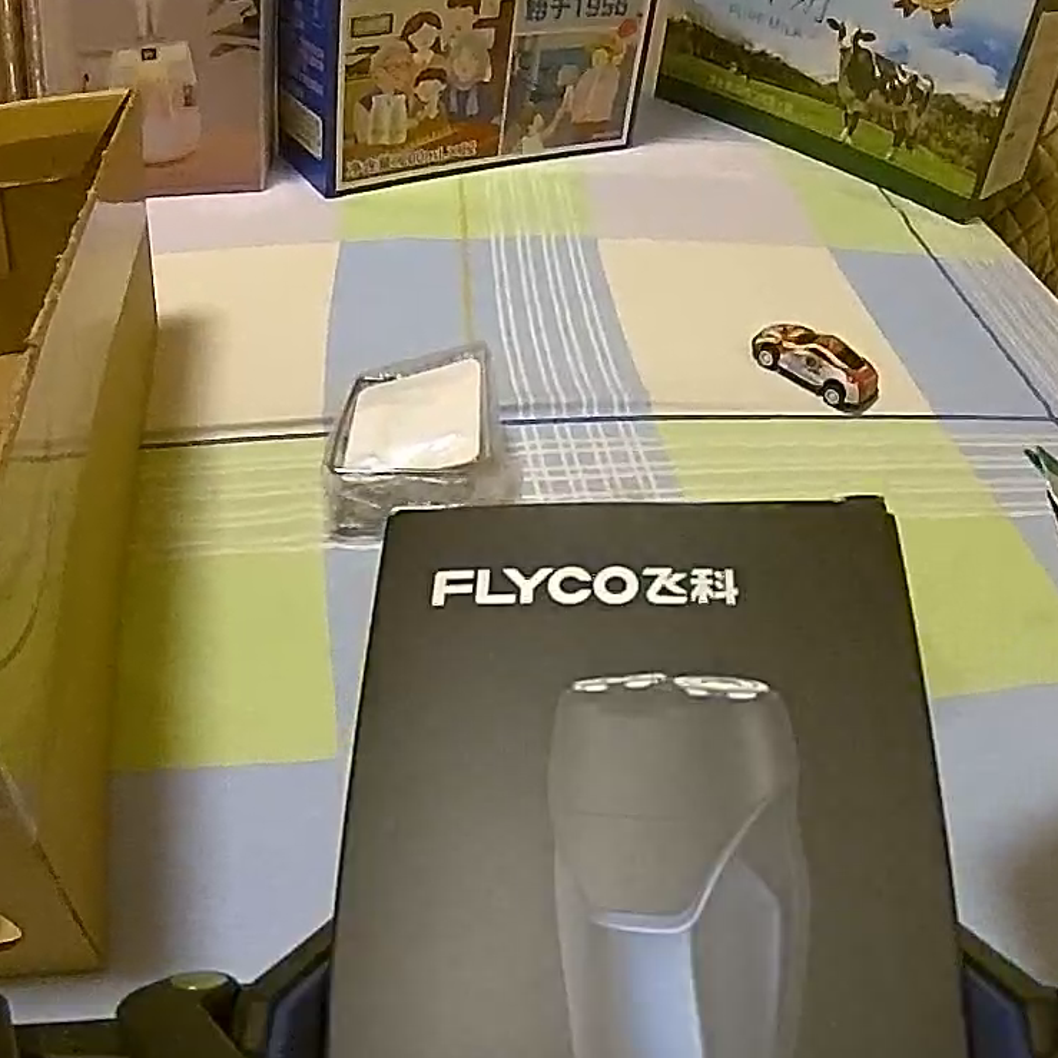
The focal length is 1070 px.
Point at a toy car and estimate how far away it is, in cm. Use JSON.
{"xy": [813, 365], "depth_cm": 50.2}
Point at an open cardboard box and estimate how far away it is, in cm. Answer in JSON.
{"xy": [36, 683], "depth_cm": 22.3}
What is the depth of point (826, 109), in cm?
68.8
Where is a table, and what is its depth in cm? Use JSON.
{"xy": [965, 480], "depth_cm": 47.9}
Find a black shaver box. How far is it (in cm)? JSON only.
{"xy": [642, 825], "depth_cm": 12.5}
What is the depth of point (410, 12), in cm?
51.1
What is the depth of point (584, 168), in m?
0.644
